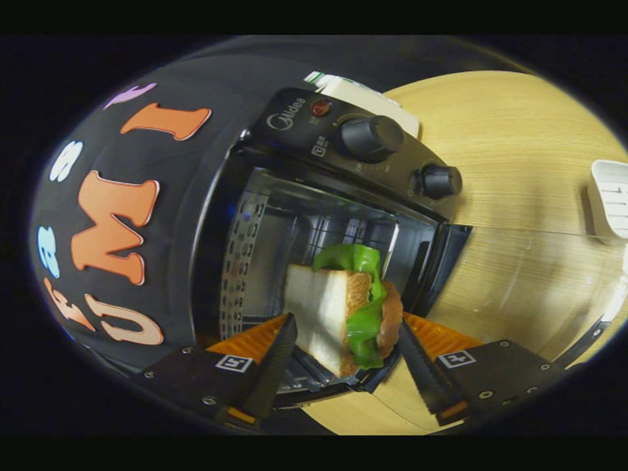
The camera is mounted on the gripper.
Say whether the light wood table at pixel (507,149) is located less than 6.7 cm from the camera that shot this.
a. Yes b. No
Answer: b. No
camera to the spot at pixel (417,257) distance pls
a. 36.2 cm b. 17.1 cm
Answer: b. 17.1 cm
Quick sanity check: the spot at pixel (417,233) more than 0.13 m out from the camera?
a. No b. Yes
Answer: b. Yes
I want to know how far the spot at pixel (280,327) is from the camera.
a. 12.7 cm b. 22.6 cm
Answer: a. 12.7 cm
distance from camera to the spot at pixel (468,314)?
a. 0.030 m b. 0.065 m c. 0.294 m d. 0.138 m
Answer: d. 0.138 m
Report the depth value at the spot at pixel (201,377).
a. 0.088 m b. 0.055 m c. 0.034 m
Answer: b. 0.055 m
